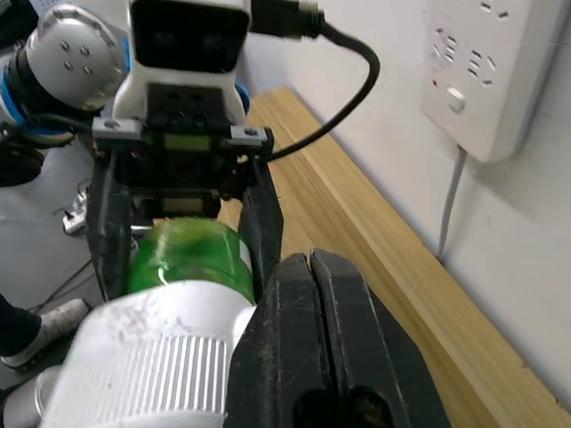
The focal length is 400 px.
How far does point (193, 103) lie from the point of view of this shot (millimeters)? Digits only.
173
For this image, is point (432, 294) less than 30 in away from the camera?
yes
